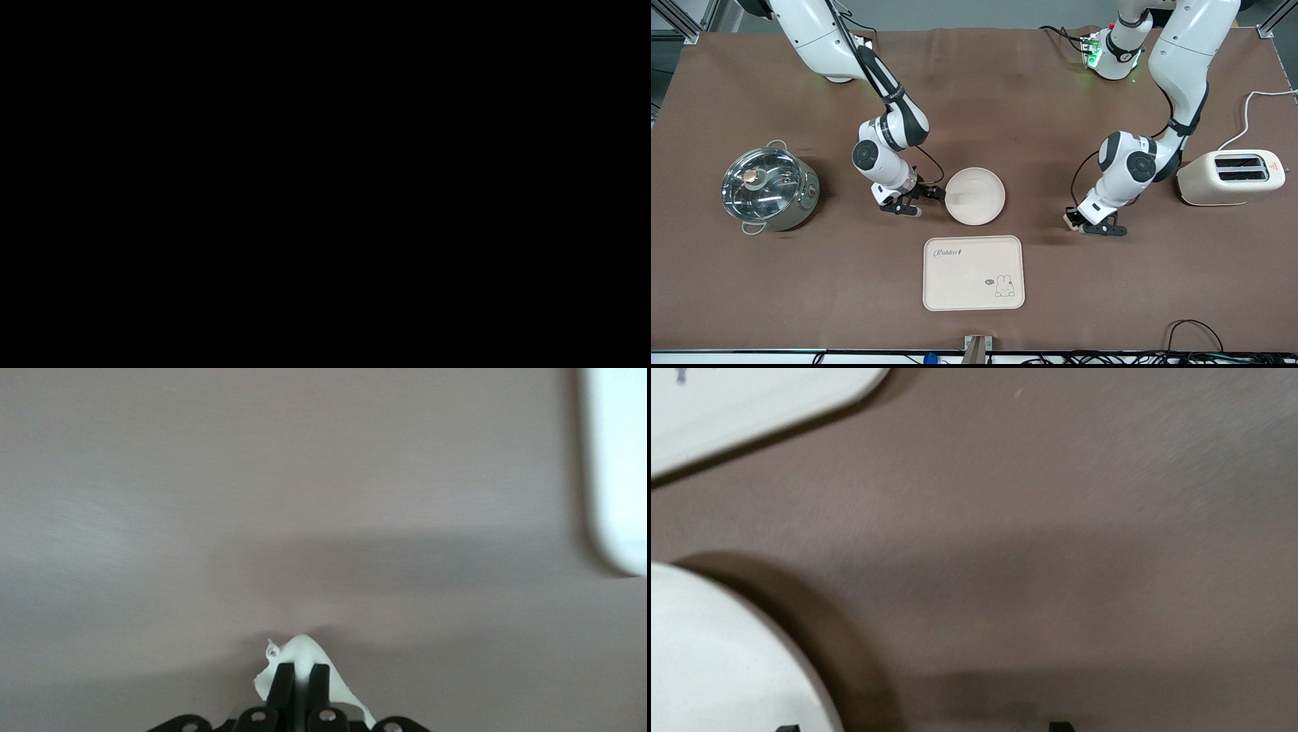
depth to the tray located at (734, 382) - 0.17 m
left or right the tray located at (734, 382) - Left
